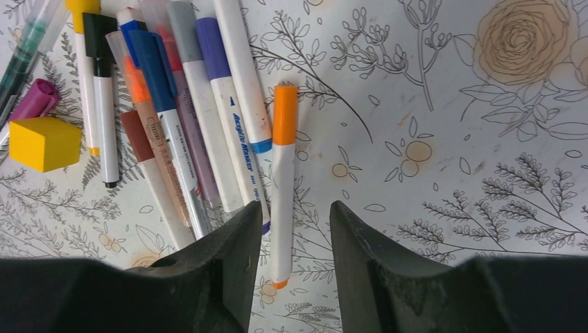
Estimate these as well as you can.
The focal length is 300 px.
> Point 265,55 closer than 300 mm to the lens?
Yes.
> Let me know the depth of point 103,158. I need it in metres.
Depth: 0.190 m.
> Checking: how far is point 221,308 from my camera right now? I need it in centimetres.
Roughly 7.1 cm.
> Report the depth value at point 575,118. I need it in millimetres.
138 mm, roughly.
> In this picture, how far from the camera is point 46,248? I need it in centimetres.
Point 46,248 sits about 23.7 cm away.
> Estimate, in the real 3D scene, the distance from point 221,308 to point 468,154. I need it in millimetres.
Somewhere around 139 mm.
